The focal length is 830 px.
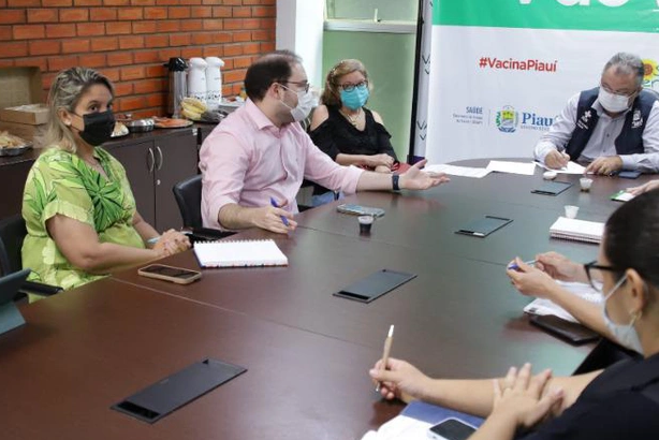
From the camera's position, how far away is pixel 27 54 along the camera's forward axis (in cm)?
461

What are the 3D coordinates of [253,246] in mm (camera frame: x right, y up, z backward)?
(-258, -89, -2794)

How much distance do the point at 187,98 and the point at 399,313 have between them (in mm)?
3557

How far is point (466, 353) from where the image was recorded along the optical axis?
6.67 ft

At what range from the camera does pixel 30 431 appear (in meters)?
1.56

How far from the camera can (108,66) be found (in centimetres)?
516

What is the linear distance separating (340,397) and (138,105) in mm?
4044

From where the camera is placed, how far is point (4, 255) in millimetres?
2745

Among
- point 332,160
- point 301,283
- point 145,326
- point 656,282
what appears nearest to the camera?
point 656,282

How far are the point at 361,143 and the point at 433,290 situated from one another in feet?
7.74

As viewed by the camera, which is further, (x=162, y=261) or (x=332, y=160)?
(x=332, y=160)

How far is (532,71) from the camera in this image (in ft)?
19.5

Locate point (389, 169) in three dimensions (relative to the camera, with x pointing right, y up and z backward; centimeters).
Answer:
(32, 28, -456)

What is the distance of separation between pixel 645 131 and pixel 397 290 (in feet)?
8.40

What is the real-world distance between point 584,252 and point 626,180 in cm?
144

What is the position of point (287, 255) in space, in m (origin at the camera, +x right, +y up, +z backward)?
(-0.14, -0.12, -2.78)

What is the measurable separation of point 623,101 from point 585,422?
3.49 meters

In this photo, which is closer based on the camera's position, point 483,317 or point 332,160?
point 483,317

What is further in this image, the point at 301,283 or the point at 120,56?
the point at 120,56

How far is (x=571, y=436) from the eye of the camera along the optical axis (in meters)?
1.19

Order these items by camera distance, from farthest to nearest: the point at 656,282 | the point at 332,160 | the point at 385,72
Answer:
the point at 385,72 → the point at 332,160 → the point at 656,282

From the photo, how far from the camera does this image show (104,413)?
1.64 metres

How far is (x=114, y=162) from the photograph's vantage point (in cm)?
308
